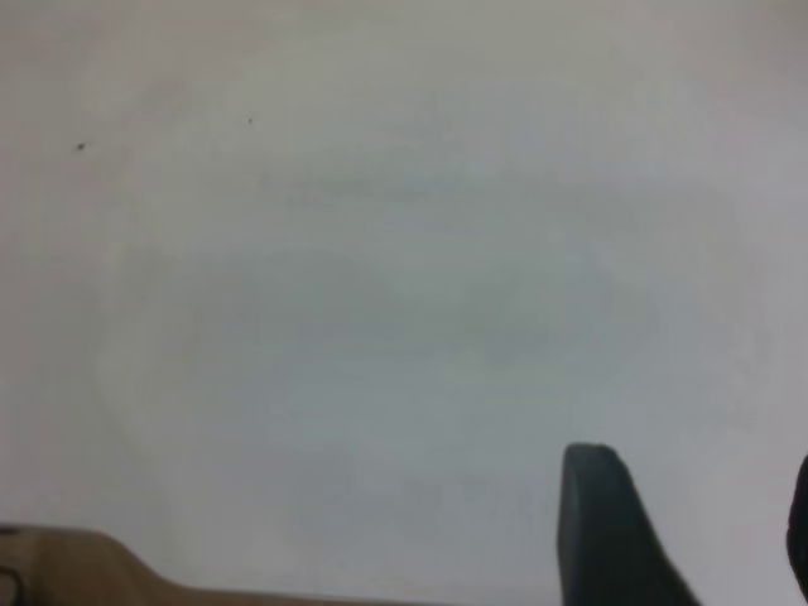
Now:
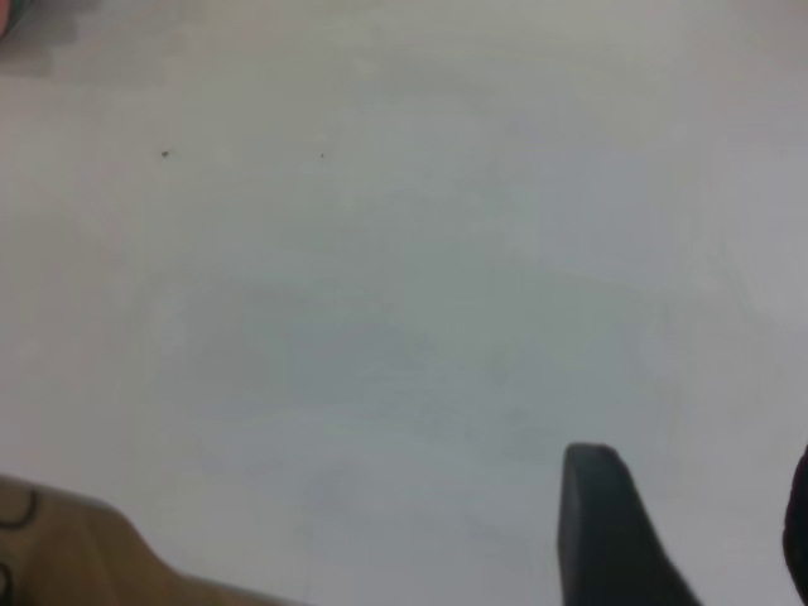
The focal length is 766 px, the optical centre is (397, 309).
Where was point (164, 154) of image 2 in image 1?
[80, 147]
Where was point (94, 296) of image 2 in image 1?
[32, 314]
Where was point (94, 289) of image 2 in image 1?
[30, 307]
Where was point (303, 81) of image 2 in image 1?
[210, 41]
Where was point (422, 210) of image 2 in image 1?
[361, 163]
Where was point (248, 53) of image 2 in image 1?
[145, 20]
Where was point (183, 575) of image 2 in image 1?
[184, 586]
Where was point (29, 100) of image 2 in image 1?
out of view
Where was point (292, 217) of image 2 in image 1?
[226, 194]
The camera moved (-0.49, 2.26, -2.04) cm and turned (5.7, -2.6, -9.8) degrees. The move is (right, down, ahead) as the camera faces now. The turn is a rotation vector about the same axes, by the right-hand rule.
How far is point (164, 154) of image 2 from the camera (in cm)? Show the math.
Same point in image 1: (80, 147)
Lens distortion: small
Corrected for the turn = (80, 147) rotated by (-5.7, 2.6, 9.8) degrees = (150, 180)
Shift in y = 180 − 154 = 26 px
Pixels from centre = 180 − 309 = -129 px
Depth = (focal length × move down − pixels from centre × move ahead) / shift = (766 × 2.26 − (-129) × (-2.04)) / 26 = (1731.16 − 263.16) / 26 = 1468 / 26 = 56.5 cm
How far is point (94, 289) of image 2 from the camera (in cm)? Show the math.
Same point in image 1: (30, 307)
Lens distortion: small
Corrected for the turn = (30, 307) rotated by (-5.7, 2.6, 9.8) degrees = (71, 324)
Shift in y = 324 − 289 = 35 px
Pixels from centre = 324 − 309 = 15 px
Depth = (focal length × move down − pixels from centre × move ahead) / shift = (766 × 2.26 − 15 × (-2.04)) / 35 = (1731.16 − (-30.6)) / 35 = 1761.76 / 35 = 50.3 cm
